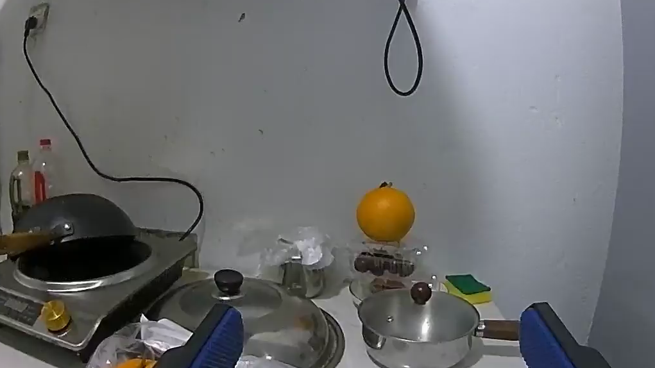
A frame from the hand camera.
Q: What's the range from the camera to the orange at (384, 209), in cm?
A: 62.2
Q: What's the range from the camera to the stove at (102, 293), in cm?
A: 44.5
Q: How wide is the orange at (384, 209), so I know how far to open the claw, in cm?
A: 9.1
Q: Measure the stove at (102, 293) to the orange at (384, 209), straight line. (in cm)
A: 44.9
